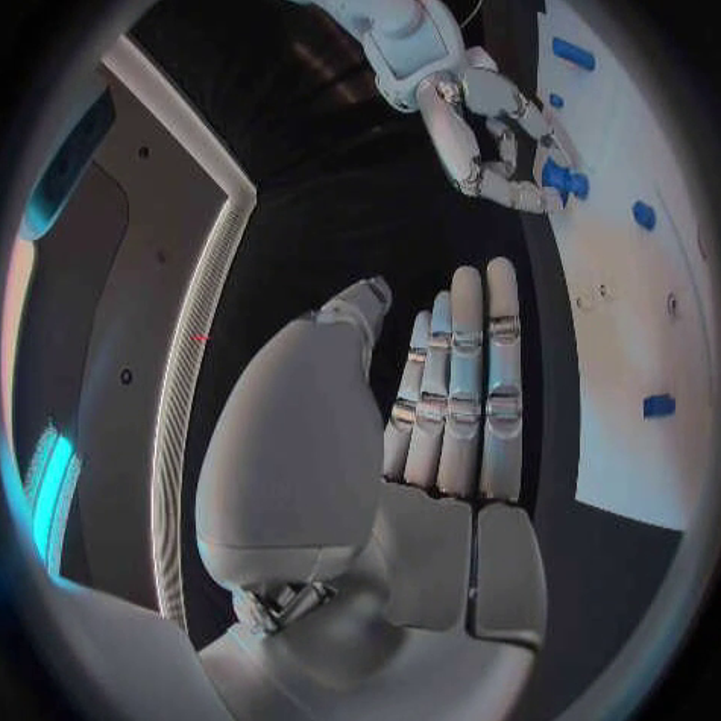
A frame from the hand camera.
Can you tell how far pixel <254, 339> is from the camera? Approximately 942 mm.
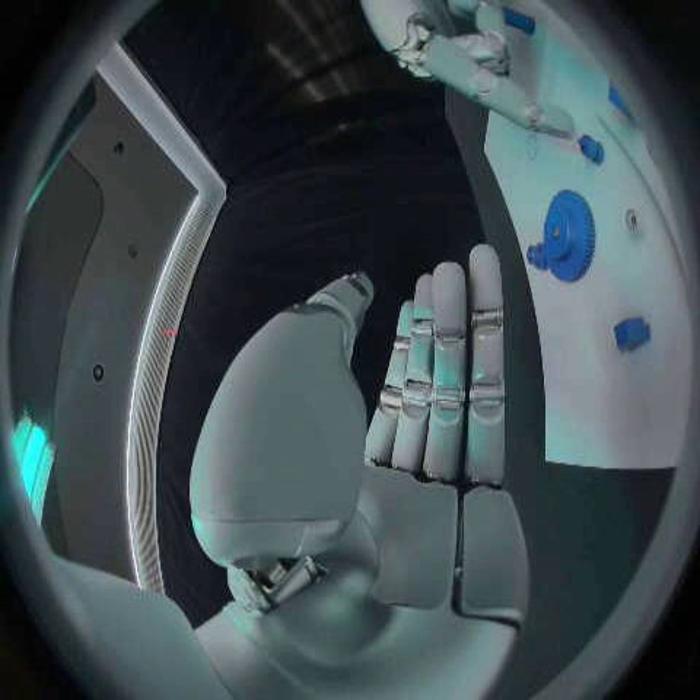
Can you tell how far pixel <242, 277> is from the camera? Approximately 919 mm.
